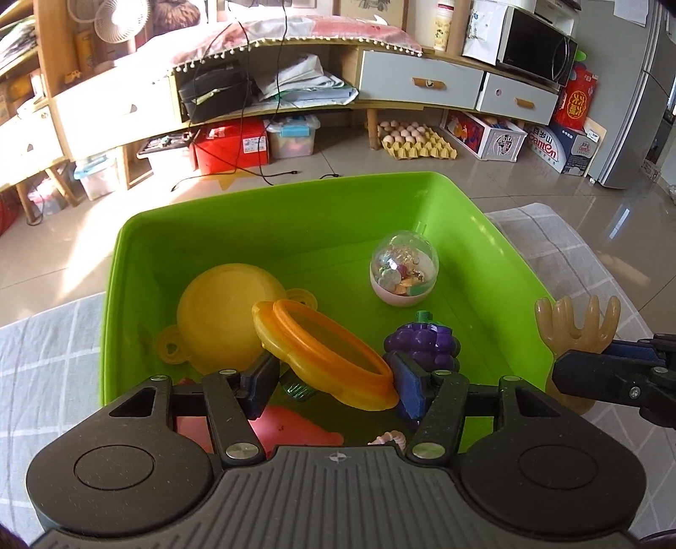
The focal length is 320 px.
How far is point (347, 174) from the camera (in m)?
0.95
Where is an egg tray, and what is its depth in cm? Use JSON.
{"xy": [416, 139], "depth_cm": 108.4}
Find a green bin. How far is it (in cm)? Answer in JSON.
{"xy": [295, 202], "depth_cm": 21.6}
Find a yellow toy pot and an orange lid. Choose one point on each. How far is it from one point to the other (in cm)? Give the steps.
Yellow toy pot: pixel (224, 312), depth ≈ 17.2 cm
Orange lid: pixel (339, 358), depth ≈ 11.8 cm
Gap across the image ≈ 6.6 cm
Depth gap = 17.2 − 11.8 = 5.4 cm
Distance = √(gap across the image² + depth gap²) = √(6.6² + 5.4²) = 8.5 cm
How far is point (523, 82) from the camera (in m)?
0.89
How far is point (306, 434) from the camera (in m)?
0.12
